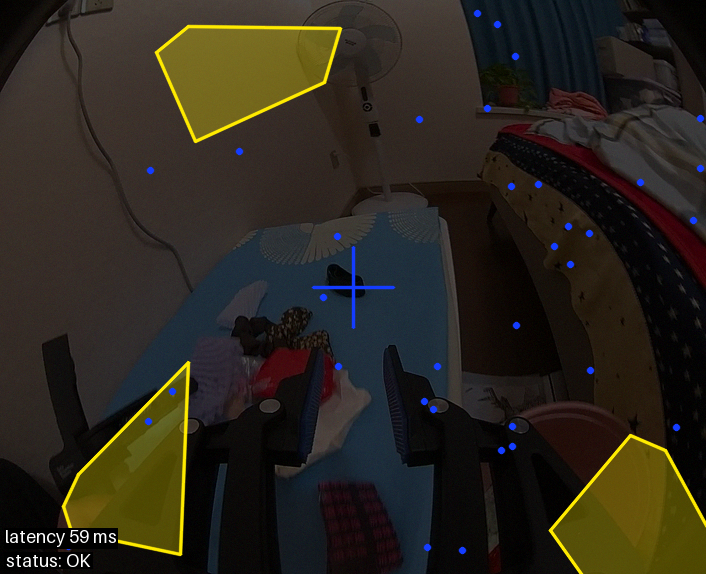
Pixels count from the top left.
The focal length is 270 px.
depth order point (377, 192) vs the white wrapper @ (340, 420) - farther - point (377, 192)
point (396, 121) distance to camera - 48.0 inches
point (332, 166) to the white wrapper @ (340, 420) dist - 47.1 inches
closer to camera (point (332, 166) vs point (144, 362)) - point (144, 362)
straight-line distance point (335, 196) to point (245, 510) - 50.5 inches
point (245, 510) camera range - 1.6 inches
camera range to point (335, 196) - 48.2 inches
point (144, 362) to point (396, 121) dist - 57.3 inches
